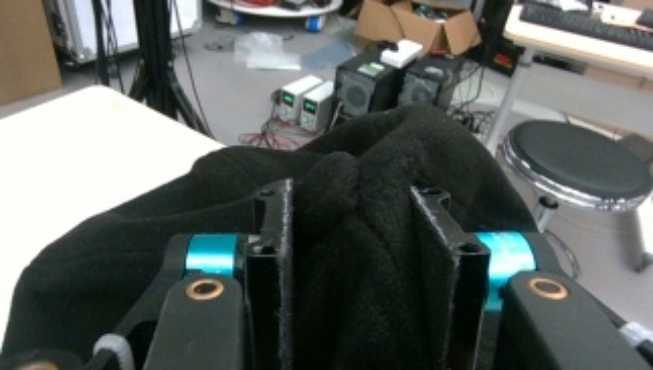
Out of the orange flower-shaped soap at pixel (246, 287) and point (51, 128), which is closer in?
Orange flower-shaped soap not found
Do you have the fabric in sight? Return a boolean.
True
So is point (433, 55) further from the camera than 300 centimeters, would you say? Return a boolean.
False
